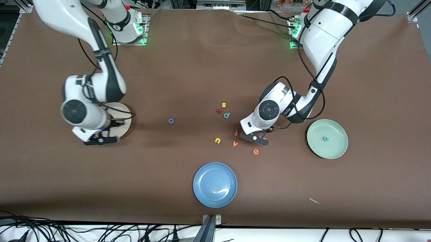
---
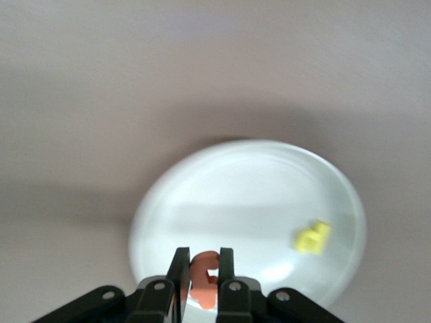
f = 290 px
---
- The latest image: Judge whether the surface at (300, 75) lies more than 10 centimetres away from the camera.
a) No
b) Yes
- b) Yes
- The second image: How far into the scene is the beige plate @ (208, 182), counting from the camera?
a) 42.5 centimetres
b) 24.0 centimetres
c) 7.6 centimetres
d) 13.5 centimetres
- b) 24.0 centimetres
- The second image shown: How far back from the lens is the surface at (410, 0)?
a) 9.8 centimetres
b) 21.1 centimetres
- b) 21.1 centimetres
